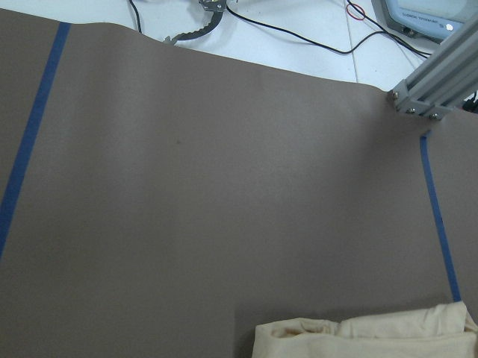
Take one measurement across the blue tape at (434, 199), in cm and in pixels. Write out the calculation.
True size ≈ 18.7 cm
Opposite edges: (423, 134), (455, 301)
Size in the image = √((455 - 423)² + (301 - 134)²) = 170 px
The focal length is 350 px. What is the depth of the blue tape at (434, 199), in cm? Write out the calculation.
Distance = focal length · true size / size in the image = 350 · 18.7 / 170 = 38.5 cm
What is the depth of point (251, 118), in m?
0.351
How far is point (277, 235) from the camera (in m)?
0.307
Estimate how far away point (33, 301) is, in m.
0.237
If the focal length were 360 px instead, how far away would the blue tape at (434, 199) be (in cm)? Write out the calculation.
Distance = focal length · true size / size in the image = 360 · 18.7 / 170 = 39.6 cm
